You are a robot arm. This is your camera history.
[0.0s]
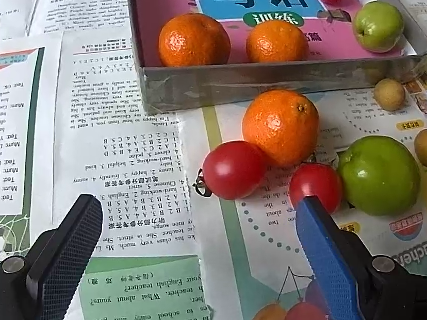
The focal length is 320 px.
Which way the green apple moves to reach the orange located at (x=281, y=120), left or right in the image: left.
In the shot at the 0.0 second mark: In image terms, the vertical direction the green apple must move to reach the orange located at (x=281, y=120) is down.
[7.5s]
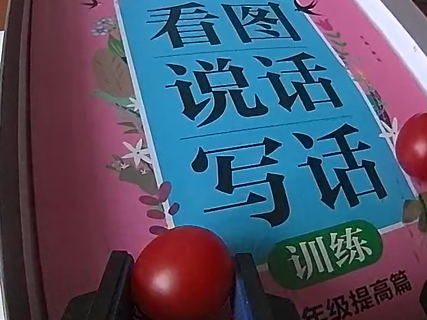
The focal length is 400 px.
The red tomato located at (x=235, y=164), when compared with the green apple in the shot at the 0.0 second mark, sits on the left.
